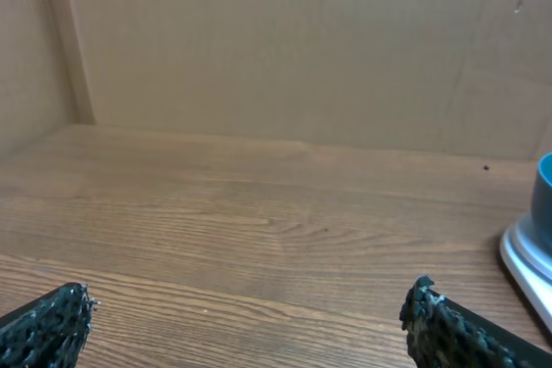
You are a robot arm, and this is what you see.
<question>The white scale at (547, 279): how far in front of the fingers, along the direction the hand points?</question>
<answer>6.1 in</answer>
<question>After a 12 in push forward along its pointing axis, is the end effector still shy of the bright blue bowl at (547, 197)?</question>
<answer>no</answer>
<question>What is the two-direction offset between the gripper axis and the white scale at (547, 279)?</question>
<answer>10.3 in right, 5.2 in down</answer>
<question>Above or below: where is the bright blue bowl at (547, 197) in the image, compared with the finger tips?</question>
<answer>above</answer>
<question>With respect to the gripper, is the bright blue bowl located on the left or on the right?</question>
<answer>right</answer>
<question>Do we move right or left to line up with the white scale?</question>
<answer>right</answer>
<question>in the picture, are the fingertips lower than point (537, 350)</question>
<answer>no</answer>
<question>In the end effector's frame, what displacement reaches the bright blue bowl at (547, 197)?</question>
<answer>10.0 in right, 2.4 in down, 7.0 in forward</answer>
